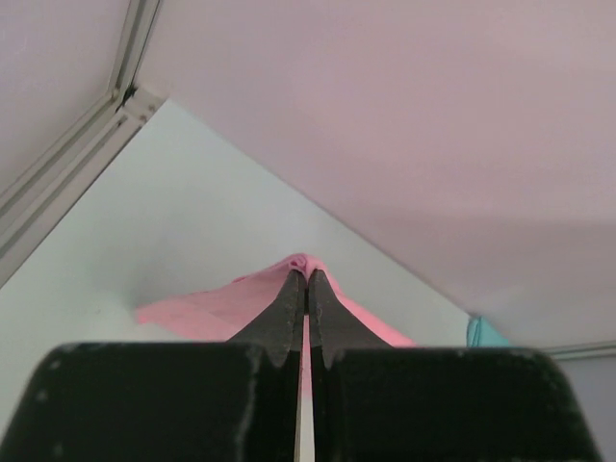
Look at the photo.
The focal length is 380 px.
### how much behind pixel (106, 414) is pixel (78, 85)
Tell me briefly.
Approximately 51.0 cm.

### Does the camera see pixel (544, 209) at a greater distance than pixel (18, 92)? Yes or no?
Yes

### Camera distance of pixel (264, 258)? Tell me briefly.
Close to 66.6 cm.

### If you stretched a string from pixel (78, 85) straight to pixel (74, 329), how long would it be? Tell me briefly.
Straight line: 34.7 cm.

